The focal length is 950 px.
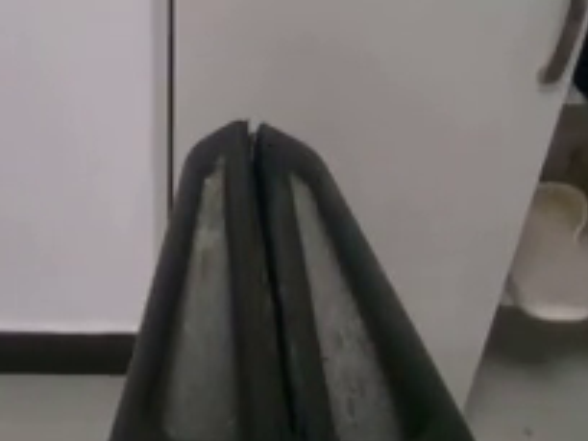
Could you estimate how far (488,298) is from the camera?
0.616 metres

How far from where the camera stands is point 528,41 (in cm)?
48.9

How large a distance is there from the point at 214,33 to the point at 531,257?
359 millimetres

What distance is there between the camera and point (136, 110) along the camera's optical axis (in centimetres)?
76.6

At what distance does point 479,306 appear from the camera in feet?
2.032

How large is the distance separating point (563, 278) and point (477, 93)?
0.254 metres

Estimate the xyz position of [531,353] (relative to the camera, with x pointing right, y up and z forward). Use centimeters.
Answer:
(21.6, -12.2, 90.9)

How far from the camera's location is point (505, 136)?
1.734 feet

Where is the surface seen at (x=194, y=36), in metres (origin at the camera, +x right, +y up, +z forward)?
(-0.049, 0.090, 0.456)

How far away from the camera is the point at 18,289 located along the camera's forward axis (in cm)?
89.7

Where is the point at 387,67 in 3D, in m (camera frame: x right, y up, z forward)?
(0.046, 0.078, 0.487)

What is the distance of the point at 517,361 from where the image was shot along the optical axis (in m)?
0.899

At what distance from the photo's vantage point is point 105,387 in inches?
37.46

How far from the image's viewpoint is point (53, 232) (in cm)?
85.3

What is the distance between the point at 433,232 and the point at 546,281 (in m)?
0.174

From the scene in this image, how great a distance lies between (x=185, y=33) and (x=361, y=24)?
86mm

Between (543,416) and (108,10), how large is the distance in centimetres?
51.1

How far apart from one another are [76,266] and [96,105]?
18.8 cm
